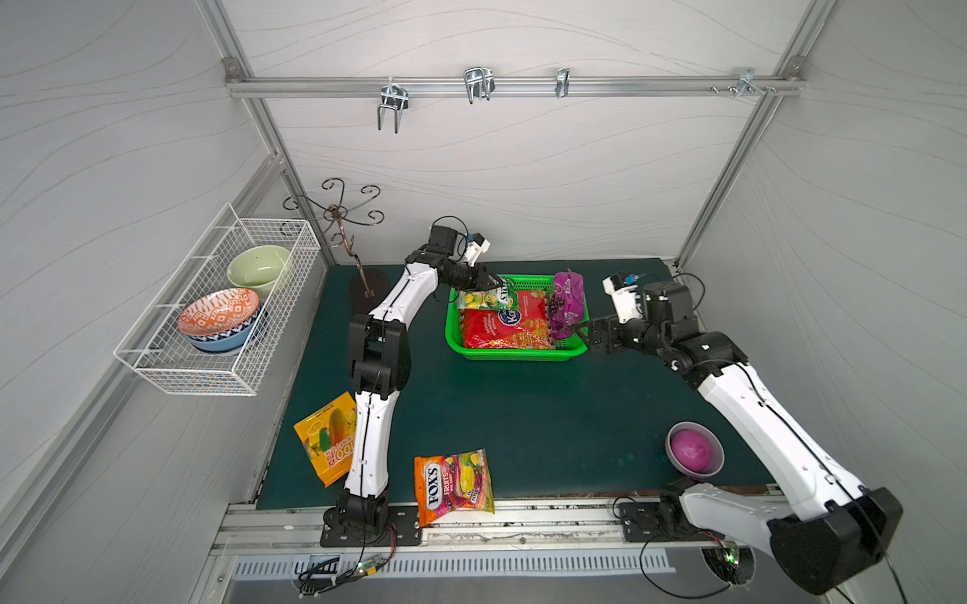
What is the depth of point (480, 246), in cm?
92.7
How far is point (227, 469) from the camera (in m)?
0.77
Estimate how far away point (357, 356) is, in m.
0.61
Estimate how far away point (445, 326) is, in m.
0.96
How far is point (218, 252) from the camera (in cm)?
71.4
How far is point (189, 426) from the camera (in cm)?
67.4
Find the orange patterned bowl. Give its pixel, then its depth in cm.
(212, 312), 64.2 cm
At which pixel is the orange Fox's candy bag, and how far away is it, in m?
(445, 484), 0.781 m
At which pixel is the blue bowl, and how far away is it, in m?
(231, 337), 0.582 m
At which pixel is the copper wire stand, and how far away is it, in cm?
(334, 213), 90.4 cm
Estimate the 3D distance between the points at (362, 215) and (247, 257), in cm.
27.2
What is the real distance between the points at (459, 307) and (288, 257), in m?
0.42
